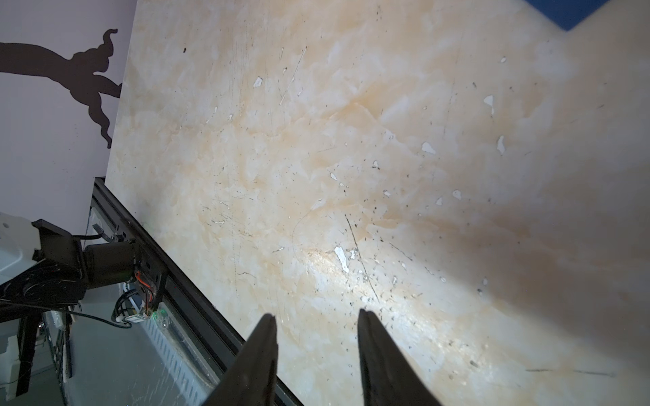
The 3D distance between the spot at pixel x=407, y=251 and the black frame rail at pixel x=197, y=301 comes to 28.0 centimeters.
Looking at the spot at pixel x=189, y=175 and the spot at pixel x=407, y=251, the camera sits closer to the spot at pixel x=407, y=251.
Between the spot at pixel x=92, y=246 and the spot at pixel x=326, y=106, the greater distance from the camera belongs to the spot at pixel x=92, y=246.
